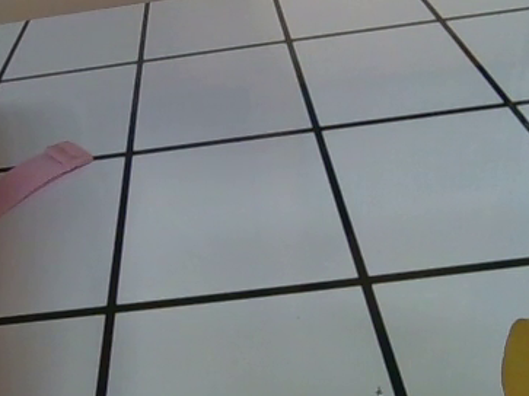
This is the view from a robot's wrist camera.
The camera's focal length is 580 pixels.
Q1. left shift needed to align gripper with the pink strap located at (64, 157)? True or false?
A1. True.

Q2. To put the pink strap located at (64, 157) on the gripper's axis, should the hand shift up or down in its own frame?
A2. You'd move down.

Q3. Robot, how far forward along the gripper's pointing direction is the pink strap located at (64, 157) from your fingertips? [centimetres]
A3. About 20.7 cm, forward only.

